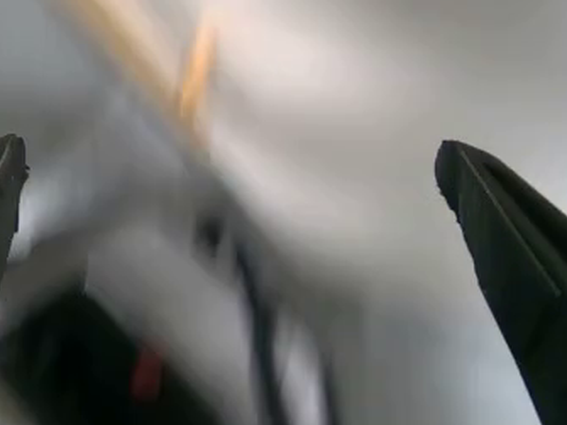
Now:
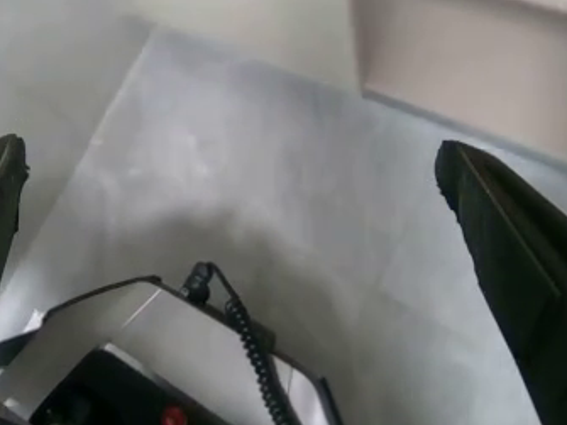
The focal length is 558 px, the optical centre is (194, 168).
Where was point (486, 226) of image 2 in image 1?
on the gripper
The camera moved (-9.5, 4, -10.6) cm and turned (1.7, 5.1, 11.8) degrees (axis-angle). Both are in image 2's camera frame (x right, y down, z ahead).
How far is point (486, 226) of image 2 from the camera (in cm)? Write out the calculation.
In image 1: it moves with the camera, so can't triangulate
Depth by eye ≈ 10.4 cm
